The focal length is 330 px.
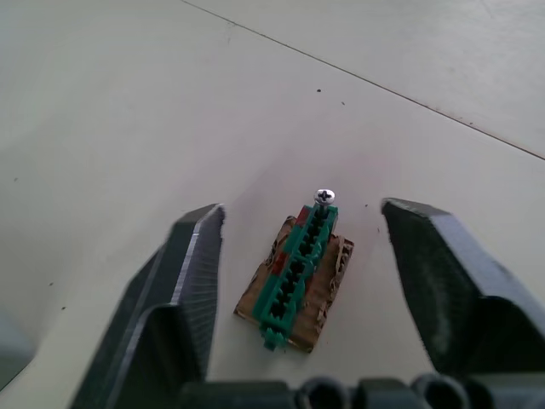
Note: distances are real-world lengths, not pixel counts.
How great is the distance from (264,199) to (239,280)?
0.032 m

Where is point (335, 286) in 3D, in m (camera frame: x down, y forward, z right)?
(0.025, 0.099, 0.019)

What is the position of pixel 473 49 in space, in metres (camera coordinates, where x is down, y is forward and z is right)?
(-0.078, 0.168, 0.103)

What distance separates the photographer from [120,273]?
0.364ft

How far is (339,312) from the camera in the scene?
0.323ft

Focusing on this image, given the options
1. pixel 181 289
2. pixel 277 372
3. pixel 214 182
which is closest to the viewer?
pixel 181 289

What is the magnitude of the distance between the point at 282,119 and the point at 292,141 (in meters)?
0.014

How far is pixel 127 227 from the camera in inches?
4.76

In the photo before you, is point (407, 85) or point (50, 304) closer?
point (50, 304)

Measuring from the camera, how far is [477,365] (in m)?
0.065

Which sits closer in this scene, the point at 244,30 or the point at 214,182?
the point at 214,182

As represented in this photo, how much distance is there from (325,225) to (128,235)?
0.070 meters

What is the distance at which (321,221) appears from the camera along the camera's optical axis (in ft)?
0.346

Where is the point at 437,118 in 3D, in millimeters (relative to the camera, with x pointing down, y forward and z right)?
(-36, 142, 71)

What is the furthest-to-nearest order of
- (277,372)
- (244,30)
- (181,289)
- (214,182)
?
1. (244,30)
2. (214,182)
3. (277,372)
4. (181,289)

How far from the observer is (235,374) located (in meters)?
0.093

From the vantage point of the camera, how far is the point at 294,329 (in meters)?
0.093

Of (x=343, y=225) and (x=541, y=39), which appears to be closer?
(x=343, y=225)

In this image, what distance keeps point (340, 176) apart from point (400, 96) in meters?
0.057

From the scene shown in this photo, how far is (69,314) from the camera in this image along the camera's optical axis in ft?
0.343

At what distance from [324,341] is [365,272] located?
0.079 ft

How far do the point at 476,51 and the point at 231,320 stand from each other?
17.4cm

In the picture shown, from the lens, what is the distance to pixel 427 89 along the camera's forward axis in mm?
153
